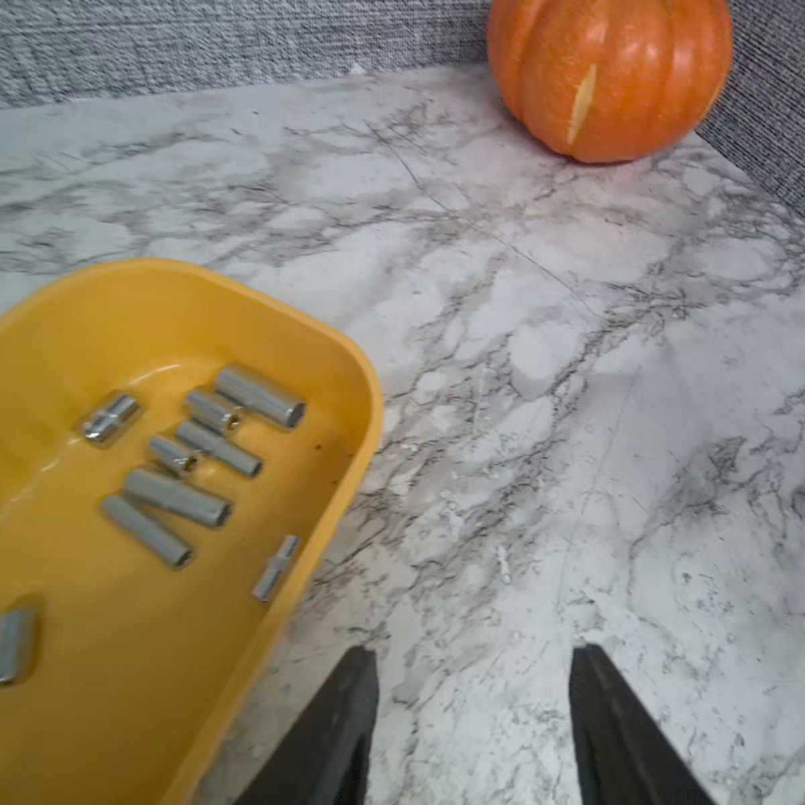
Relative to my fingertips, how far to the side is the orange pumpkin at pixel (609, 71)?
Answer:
My estimate is 11.1cm to the right.
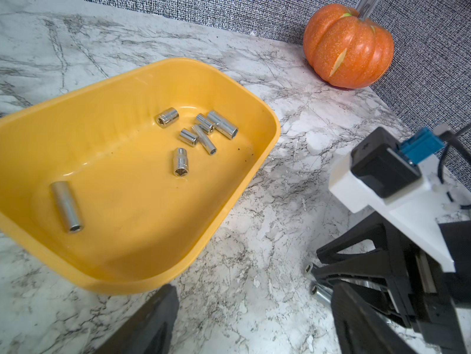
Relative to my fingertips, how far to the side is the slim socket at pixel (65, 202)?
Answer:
My estimate is 15.3cm to the left.
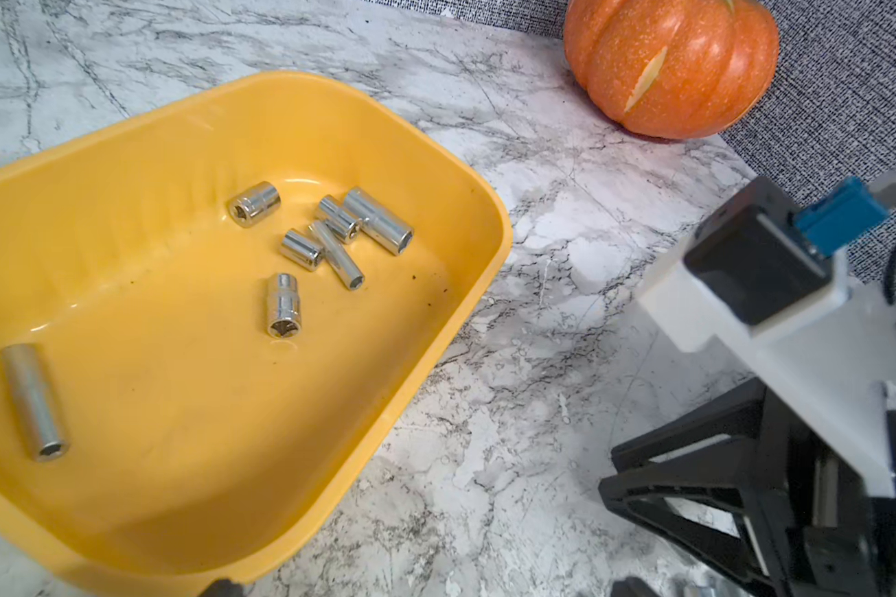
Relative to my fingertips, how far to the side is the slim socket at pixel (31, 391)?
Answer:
My estimate is 14.3cm to the left.
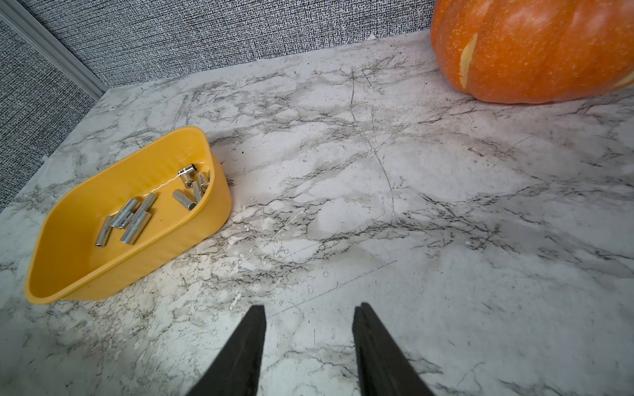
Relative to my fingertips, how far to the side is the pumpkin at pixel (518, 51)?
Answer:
My estimate is 19.8cm to the right.
